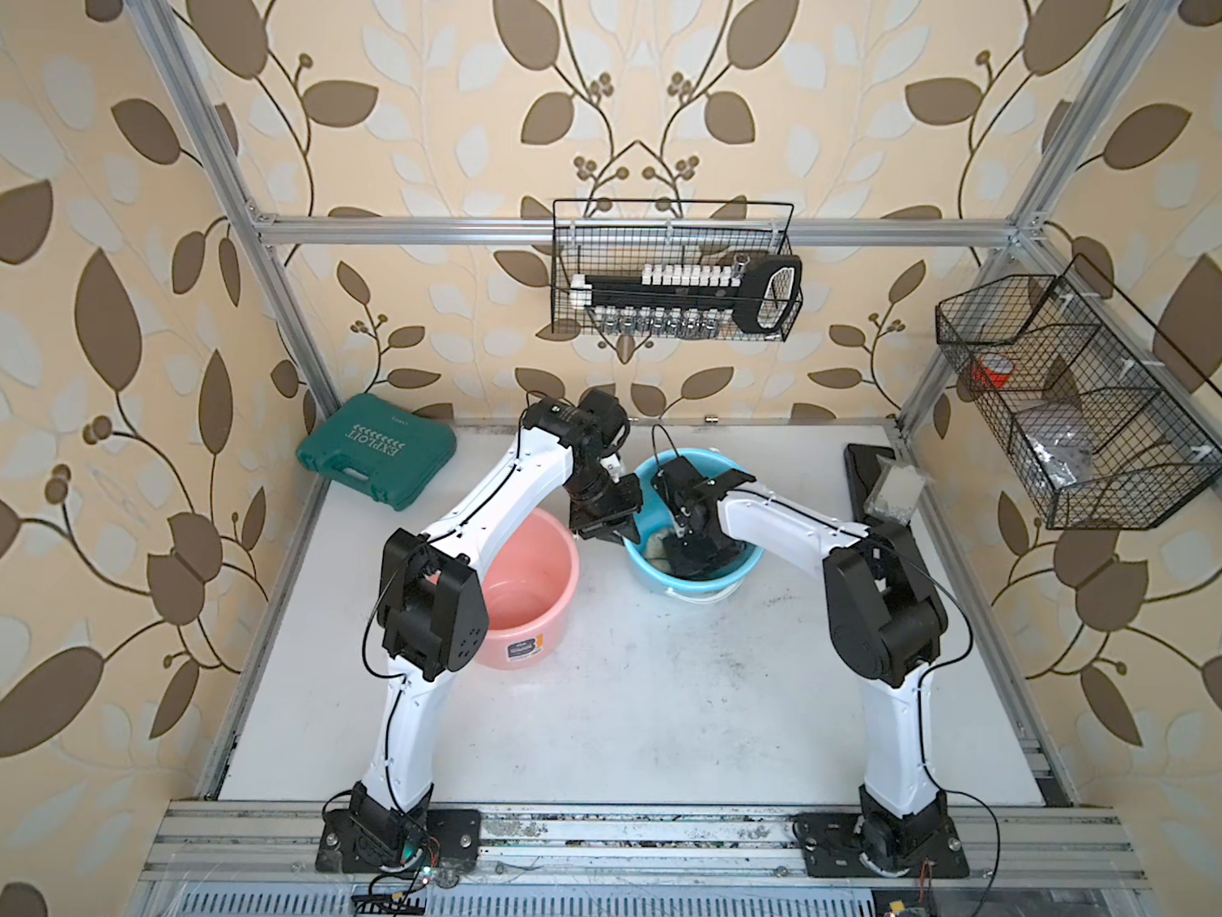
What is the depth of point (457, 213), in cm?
92.8
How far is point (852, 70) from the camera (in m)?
0.785
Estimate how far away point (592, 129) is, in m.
0.836
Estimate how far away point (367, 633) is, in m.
0.491
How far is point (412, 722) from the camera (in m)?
0.596
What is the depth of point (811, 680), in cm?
89.8
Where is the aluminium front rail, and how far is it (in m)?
(192, 846), 0.761 m
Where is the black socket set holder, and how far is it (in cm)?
(657, 299), 85.7 cm
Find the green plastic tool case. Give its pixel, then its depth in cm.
(390, 449), 111.6 cm
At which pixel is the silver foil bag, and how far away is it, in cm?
(1066, 455), 73.5 cm
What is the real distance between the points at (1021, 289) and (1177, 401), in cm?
34.4
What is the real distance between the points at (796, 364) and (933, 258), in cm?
27.7
